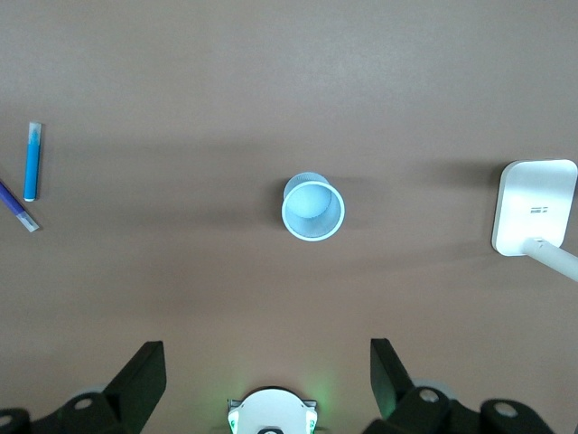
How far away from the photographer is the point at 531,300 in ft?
2.187

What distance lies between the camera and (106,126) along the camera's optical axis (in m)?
0.550

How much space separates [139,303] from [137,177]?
0.797 feet

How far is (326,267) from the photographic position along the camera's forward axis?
63.7 centimetres

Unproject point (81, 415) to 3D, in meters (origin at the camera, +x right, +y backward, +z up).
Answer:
(-0.059, -0.098, -0.056)

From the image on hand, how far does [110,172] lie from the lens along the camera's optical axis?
1.885 ft

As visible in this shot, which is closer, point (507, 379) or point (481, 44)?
point (481, 44)

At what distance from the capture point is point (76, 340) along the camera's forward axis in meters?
0.683

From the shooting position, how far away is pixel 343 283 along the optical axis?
2.127 feet

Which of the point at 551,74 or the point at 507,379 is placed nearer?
the point at 551,74

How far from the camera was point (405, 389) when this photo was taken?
0.113m

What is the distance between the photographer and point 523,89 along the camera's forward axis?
54.0 cm

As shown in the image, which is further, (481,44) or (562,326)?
(562,326)

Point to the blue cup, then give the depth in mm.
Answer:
[312,206], 592 mm

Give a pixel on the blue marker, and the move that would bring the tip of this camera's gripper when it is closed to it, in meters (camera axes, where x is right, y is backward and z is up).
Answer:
(32, 162), offset (-0.405, -0.394, 0.150)

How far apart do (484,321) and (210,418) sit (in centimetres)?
60.5

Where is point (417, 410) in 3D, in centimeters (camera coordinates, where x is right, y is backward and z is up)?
(3.5, -9.7, -5.4)

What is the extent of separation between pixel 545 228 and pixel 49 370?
3.229ft

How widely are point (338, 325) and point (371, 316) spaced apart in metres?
0.066
